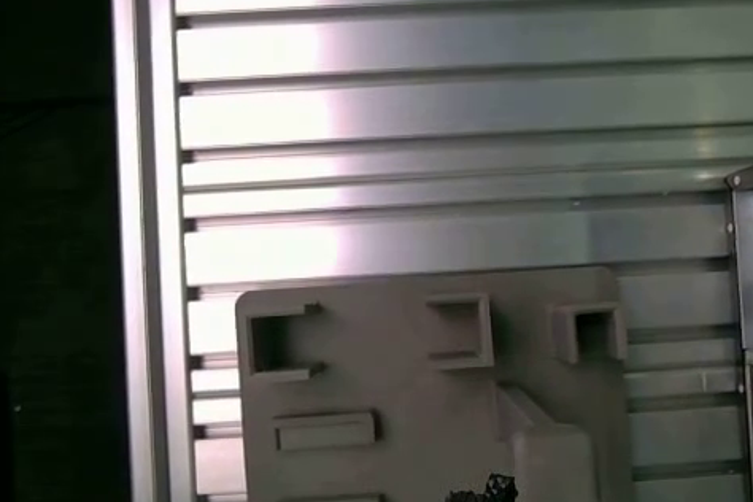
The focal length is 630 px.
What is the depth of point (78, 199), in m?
1.189
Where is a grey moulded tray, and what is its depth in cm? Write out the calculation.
Position in the image: (394, 391)
Endpoints: (245, 439), (627, 412)
Size in the image = sqrt((627 - 245)^2 + (439 - 412)^2) = 383 px
Actual size: about 21.8 cm
Distance = focal length * actual size / size in the image = 630 * 21.8 / 383 = 35.9 cm
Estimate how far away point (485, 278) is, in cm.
36.3
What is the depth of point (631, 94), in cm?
37.1
